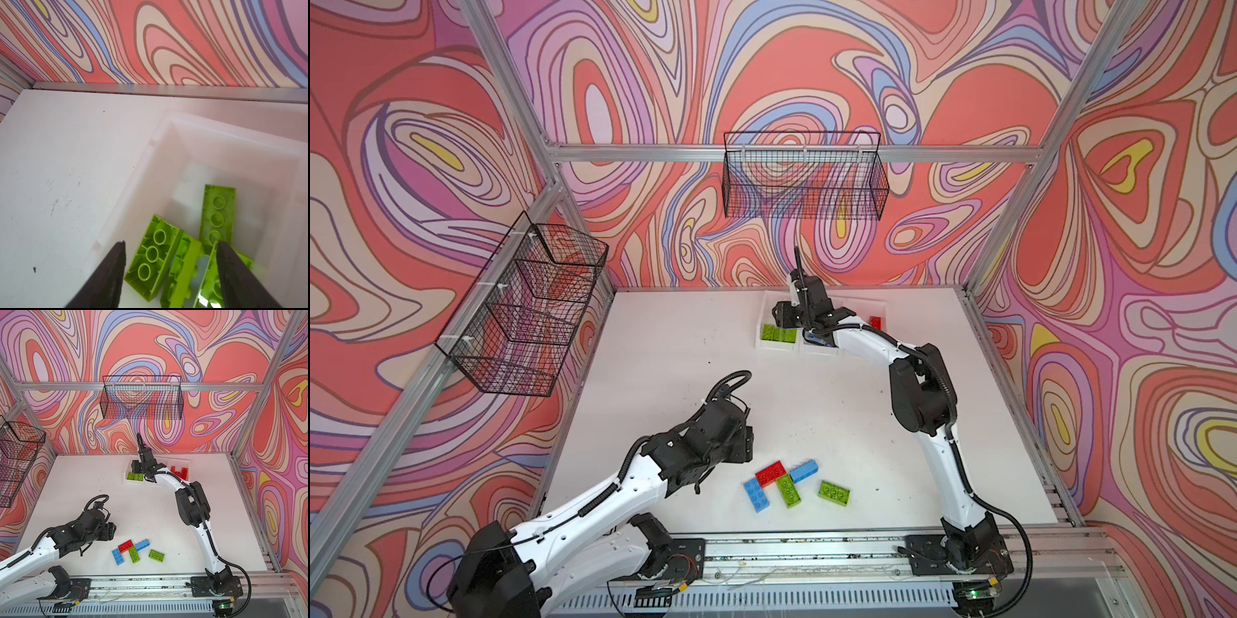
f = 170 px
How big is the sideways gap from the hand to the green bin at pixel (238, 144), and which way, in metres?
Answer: right by 0.056 m
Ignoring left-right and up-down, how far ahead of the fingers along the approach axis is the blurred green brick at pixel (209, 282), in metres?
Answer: 0.024 m
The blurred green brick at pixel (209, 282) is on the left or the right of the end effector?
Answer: right
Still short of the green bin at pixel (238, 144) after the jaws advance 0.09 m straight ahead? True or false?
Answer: false
